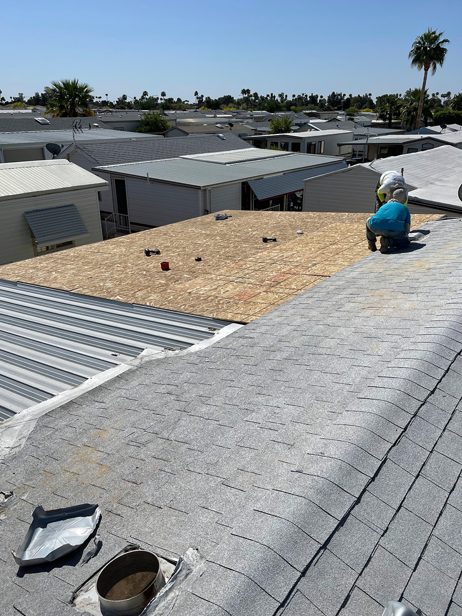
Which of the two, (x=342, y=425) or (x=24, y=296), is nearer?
(x=342, y=425)

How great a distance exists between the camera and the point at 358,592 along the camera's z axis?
2.47 metres

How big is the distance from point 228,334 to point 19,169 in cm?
1868

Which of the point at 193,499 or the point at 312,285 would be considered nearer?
the point at 193,499

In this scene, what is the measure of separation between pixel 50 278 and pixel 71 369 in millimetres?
5225

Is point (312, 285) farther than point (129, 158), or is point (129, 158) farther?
point (129, 158)

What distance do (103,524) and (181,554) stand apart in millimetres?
765

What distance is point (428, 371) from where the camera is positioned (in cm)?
423

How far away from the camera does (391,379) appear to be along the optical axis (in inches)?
162

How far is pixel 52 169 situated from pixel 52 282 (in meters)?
13.8

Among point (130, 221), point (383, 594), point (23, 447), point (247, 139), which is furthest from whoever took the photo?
point (247, 139)

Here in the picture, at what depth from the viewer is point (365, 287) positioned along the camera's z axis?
730cm

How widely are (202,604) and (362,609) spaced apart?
0.85 m

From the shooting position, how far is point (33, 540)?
10.3 ft

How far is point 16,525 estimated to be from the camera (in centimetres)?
345

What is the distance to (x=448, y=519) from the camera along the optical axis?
298 centimetres

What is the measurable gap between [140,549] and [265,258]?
8970 mm

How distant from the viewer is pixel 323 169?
113 feet

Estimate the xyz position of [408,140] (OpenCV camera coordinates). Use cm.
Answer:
(1703, -1600, 4380)

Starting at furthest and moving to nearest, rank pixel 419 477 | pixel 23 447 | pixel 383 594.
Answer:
1. pixel 23 447
2. pixel 419 477
3. pixel 383 594

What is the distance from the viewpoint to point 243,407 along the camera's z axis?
4.36m

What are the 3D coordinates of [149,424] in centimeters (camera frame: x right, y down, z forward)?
(-81, 116, 454)

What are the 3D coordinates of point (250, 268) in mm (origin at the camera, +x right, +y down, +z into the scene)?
(461, -920, 10582)
